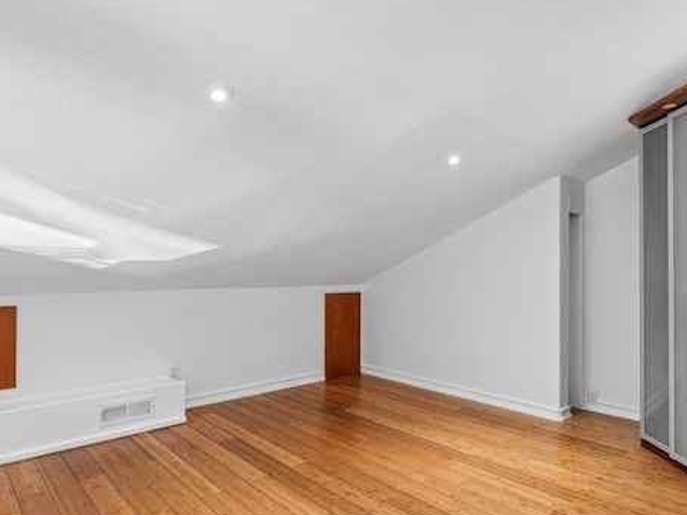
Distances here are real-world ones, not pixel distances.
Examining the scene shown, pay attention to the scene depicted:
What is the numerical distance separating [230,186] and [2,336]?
231 cm

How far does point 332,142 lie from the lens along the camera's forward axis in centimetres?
266

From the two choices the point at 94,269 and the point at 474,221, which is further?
the point at 474,221

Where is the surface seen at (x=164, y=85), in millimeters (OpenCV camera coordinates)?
(-784, -747, 1925)

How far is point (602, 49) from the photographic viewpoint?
8.21 ft

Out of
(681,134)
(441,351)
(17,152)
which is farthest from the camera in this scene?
(441,351)

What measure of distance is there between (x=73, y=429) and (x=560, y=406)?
422 cm

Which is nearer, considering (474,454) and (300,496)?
(300,496)

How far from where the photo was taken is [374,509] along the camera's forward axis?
252 centimetres

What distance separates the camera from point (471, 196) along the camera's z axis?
416cm

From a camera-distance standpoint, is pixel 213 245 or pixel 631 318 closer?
pixel 213 245

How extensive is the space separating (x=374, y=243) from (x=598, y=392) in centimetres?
267

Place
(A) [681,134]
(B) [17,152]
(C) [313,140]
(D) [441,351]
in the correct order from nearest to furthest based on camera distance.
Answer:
(B) [17,152] < (C) [313,140] < (A) [681,134] < (D) [441,351]

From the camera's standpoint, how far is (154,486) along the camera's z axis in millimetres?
2738

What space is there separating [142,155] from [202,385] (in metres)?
2.92

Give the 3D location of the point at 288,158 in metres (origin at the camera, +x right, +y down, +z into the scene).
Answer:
(-0.34, -0.59, 2.68)

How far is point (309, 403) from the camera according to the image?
4.63 m

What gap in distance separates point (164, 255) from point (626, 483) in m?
3.61

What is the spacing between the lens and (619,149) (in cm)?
402

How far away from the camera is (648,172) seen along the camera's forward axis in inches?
136

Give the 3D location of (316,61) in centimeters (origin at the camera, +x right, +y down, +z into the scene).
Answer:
(-12, -88, 201)

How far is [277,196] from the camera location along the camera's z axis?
3.06m

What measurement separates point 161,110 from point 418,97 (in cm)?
133
